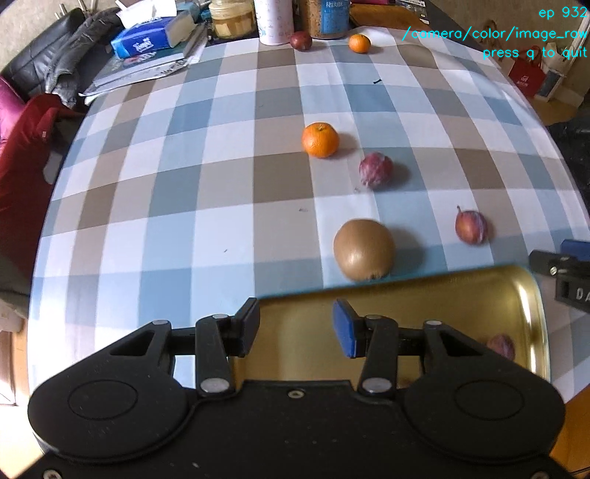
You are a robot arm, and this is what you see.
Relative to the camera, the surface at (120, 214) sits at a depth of 28.9 centimeters.
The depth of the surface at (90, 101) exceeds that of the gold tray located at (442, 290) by 17.5 centimeters.
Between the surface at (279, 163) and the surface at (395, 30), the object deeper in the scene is the surface at (395, 30).
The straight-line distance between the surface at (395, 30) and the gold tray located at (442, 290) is 49.8 centimeters.
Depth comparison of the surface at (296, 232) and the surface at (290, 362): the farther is the surface at (296, 232).
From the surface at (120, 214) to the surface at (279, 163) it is 20.8 centimeters.
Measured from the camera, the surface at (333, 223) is 27.1 centimeters away.
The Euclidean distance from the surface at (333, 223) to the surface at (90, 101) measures 57.8 centimeters.
